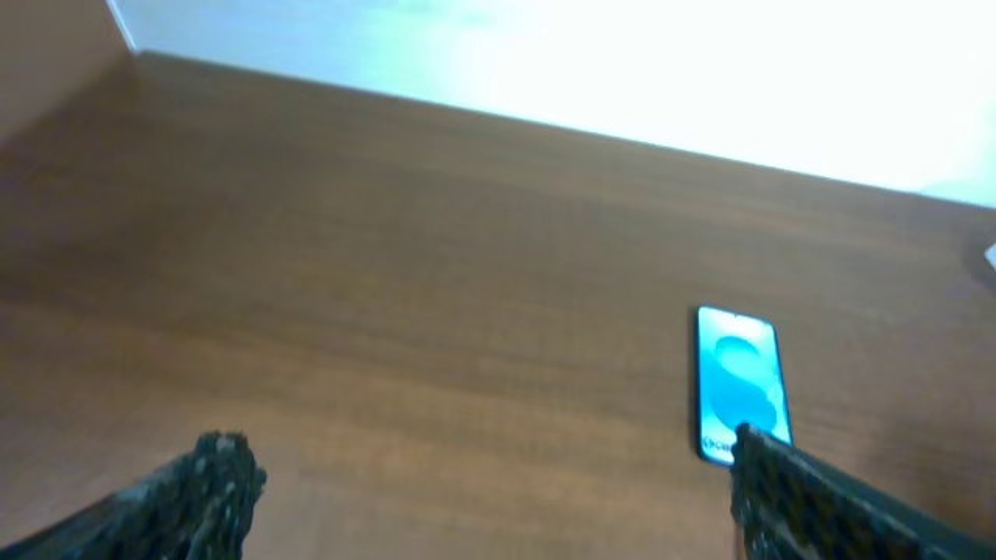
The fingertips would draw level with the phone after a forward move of 0.276 meters.
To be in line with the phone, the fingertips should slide 0.207 meters right.
